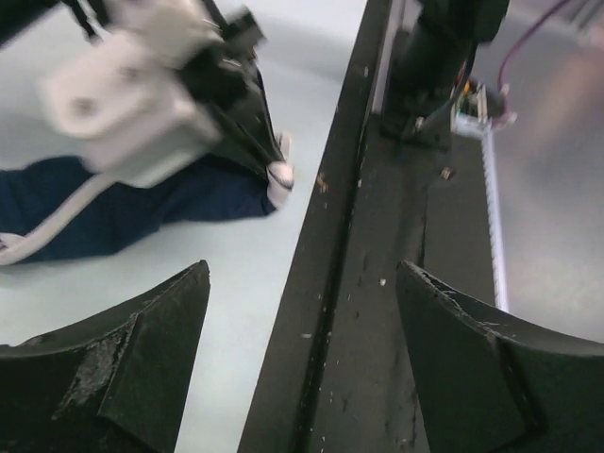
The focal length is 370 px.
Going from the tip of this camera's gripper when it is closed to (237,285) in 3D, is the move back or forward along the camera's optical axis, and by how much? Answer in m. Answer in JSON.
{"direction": "forward", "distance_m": 0.098}

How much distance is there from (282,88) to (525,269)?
273mm

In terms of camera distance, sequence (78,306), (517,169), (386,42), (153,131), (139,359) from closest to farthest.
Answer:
(139,359) < (153,131) < (78,306) < (517,169) < (386,42)

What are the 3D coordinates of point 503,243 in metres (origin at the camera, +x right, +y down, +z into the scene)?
(0.166, 0.011, 0.306)

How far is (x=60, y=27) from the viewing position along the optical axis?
35.0 centimetres

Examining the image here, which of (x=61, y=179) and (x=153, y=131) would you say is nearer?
(x=153, y=131)

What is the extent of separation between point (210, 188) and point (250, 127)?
6.4cm

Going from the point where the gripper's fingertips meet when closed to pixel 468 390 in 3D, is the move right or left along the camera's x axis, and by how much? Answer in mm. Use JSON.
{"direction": "right", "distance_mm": 40}

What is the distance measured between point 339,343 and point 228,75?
6.65 inches

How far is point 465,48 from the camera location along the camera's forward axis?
0.334 m

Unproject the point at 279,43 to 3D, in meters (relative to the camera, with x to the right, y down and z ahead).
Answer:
(-0.028, -0.205, 0.404)

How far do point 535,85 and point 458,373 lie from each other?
1.609ft

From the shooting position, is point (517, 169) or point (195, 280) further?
point (517, 169)

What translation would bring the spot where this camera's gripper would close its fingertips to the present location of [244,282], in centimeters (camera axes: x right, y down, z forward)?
(-3.9, 1.8, 10.0)

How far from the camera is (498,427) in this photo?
0.239ft

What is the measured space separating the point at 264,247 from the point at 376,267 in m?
0.083

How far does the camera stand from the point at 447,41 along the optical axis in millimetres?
331

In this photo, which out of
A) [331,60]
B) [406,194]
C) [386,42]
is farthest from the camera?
[386,42]

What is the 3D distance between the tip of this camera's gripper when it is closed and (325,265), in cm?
13.0

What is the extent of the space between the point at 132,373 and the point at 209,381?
0.456 feet

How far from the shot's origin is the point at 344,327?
243 mm

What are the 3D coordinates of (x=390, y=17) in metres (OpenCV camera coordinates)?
(0.112, -0.280, 0.483)

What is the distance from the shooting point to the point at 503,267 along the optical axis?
0.292 m

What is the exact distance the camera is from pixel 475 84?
1.391 feet

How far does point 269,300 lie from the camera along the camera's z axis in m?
0.246

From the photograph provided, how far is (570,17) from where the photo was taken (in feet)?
1.870

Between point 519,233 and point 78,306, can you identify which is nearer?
point 78,306
